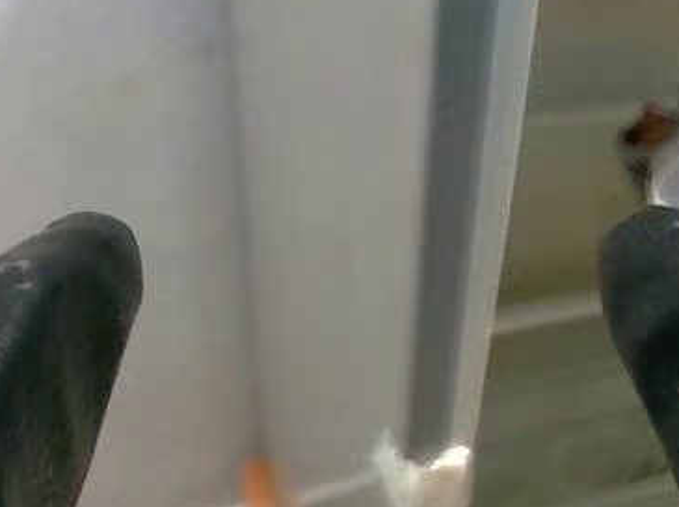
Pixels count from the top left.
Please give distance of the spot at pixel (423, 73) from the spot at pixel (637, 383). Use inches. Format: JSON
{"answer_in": 6}
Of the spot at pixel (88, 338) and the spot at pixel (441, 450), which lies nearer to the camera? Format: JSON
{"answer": "spot at pixel (88, 338)"}
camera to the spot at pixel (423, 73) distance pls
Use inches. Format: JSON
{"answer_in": 9}
